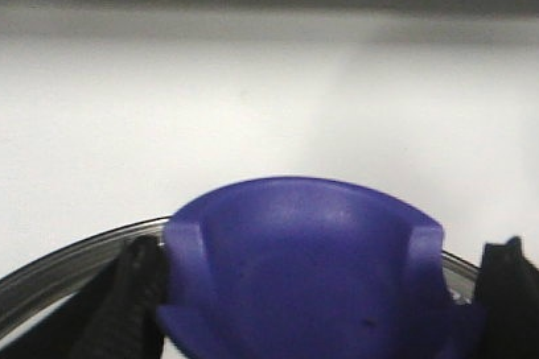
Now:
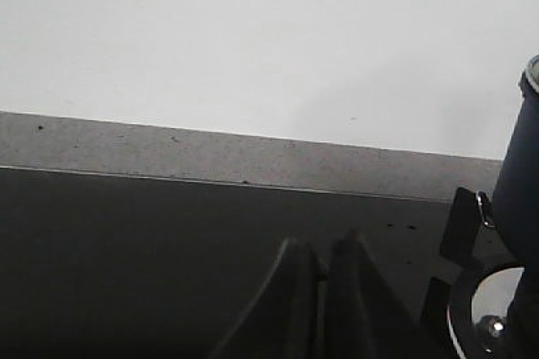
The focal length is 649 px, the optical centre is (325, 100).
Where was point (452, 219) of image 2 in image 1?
out of view
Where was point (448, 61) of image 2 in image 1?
hidden
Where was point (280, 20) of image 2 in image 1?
hidden
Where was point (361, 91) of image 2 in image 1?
hidden
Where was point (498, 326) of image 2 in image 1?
out of view
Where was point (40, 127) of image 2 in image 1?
out of view
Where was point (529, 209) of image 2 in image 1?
out of view
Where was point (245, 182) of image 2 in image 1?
out of view
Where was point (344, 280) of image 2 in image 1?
on the gripper
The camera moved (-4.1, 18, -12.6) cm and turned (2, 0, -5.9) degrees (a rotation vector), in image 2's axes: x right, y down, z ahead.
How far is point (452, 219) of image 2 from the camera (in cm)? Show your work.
In image 1: out of view, so can't triangulate
Estimated depth ≈ 40.6 cm
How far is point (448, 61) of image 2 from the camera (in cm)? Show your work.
In image 1: hidden, so can't triangulate
Estimated depth ≈ 57.2 cm
